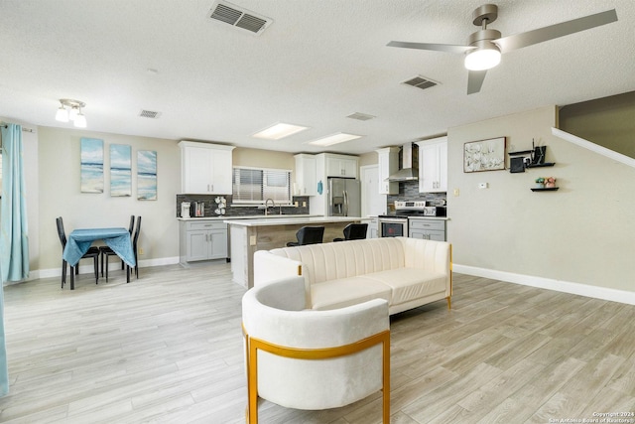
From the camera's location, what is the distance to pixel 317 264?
123 inches

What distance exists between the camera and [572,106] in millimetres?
4609

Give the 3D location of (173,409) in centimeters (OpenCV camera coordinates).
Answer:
(-87, 119, 182)

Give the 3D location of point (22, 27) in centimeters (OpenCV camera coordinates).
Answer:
(-224, -140, 230)

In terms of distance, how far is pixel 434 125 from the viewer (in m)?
5.33

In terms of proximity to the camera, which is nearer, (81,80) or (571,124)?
(81,80)

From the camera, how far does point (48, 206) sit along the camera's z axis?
5.25m

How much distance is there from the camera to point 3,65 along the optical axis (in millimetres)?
2893

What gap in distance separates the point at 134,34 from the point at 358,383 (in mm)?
2938

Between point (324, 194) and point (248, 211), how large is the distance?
6.47 ft

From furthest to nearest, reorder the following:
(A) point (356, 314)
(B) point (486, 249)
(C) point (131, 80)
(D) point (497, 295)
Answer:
(B) point (486, 249) → (D) point (497, 295) → (C) point (131, 80) → (A) point (356, 314)

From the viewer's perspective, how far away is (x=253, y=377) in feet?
4.82

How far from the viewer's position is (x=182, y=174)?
6.38 metres

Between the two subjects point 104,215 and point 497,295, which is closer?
point 497,295

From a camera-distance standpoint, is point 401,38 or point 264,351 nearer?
point 264,351

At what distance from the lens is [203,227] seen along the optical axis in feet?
20.2

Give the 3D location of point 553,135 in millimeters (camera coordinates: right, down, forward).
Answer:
(3307, -1072, 4254)

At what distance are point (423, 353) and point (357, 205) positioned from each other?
19.8 ft

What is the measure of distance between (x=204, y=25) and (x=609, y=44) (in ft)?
11.1

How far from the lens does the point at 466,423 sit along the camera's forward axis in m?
1.67

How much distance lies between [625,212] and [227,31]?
4.93m

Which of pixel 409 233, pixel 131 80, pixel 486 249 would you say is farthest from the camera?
pixel 409 233

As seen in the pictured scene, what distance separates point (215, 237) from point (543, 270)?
18.7 ft
